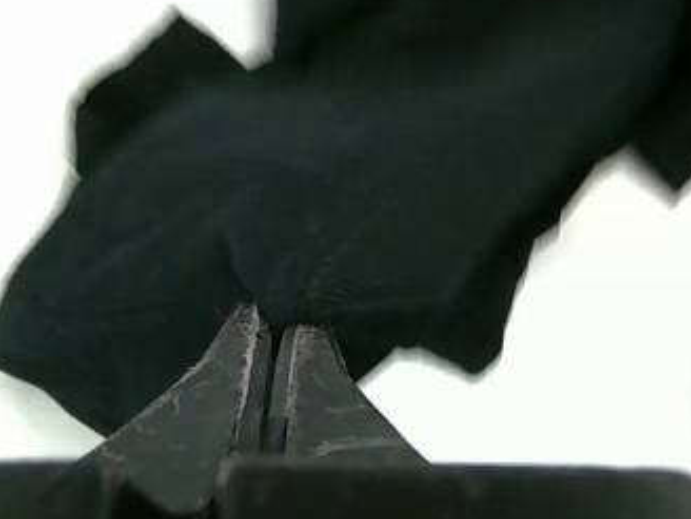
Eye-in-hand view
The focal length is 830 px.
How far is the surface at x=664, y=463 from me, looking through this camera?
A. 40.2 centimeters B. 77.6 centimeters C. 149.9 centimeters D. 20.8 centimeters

A.

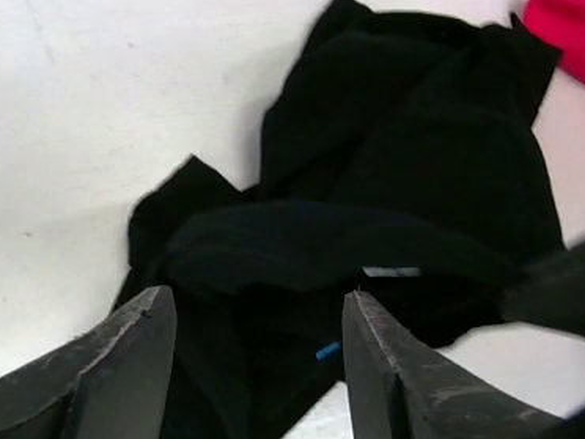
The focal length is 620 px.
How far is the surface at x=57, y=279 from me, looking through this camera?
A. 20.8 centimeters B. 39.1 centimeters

B.

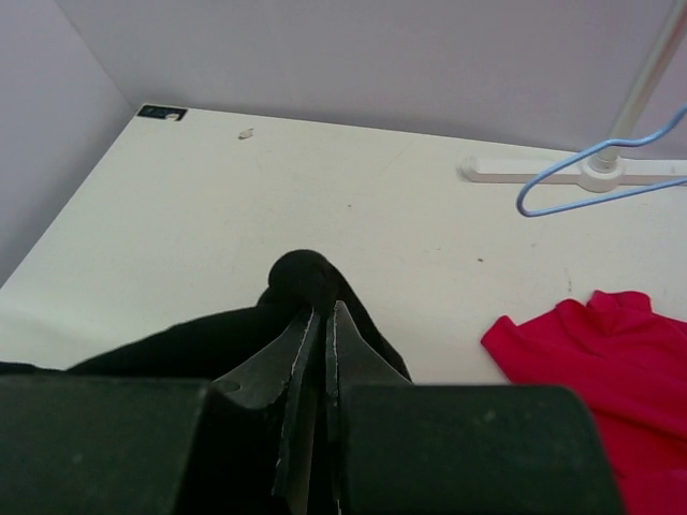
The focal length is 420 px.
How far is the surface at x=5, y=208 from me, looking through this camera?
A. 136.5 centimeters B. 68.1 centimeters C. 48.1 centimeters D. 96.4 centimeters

B.

